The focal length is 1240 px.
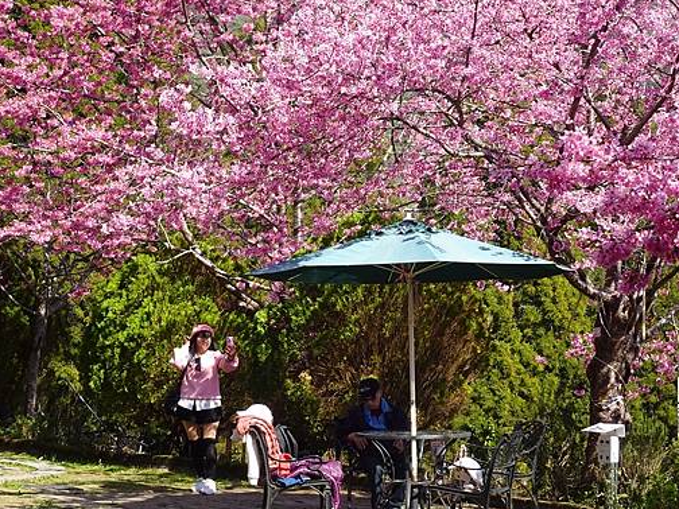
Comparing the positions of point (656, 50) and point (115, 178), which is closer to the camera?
point (656, 50)

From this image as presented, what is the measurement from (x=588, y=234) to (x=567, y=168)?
1027 millimetres

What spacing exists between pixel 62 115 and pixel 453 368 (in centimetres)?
638

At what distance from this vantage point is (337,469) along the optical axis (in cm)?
968

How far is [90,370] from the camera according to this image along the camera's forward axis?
1401 centimetres

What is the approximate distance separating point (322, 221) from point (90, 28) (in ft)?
16.3

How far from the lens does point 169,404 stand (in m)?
11.7

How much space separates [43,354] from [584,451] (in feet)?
28.5

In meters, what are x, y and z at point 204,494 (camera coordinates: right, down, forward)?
(-1.24, 2.21, 11.42)

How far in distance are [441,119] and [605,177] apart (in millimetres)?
3257

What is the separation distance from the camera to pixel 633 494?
9.95 metres

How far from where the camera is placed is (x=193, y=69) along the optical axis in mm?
12350

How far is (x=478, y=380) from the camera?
12.5 m

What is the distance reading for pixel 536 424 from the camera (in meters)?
10.2

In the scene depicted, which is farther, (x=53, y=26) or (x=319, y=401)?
(x=53, y=26)

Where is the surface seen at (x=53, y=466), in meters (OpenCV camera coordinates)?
(-3.16, 2.34, 13.69)

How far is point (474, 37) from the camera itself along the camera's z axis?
9965 mm

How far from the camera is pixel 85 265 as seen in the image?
16560 millimetres

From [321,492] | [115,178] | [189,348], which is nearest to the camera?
[321,492]

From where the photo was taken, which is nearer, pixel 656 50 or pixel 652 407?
pixel 656 50

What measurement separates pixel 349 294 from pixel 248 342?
49.8 inches

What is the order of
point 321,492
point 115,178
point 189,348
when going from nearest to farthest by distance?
point 321,492 < point 189,348 < point 115,178

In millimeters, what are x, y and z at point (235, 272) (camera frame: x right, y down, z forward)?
(-1169, 204, 13900)
